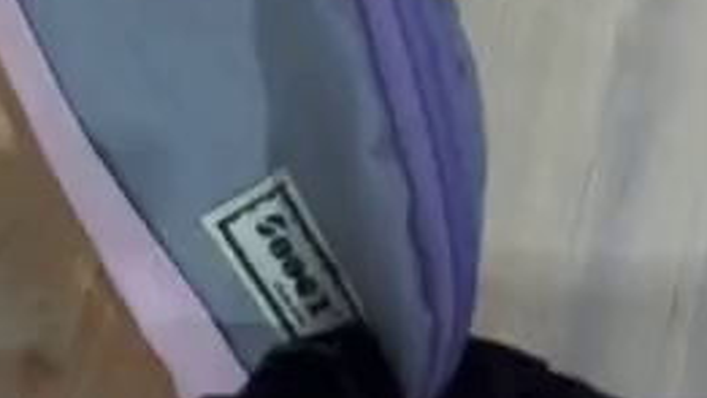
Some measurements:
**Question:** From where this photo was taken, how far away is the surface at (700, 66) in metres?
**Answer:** That's 0.36 m.

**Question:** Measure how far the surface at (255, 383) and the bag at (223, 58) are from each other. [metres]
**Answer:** Straight line: 0.07 m.

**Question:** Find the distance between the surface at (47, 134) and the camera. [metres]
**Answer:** The surface at (47, 134) sits about 0.22 m away.

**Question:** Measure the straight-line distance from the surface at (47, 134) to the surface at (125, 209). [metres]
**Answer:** About 0.03 m apart.

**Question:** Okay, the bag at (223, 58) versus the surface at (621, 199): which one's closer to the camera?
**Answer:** The bag at (223, 58) sits closer.

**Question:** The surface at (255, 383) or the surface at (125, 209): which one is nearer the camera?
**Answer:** The surface at (255, 383), by the look of it.

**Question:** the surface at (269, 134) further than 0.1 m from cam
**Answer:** yes

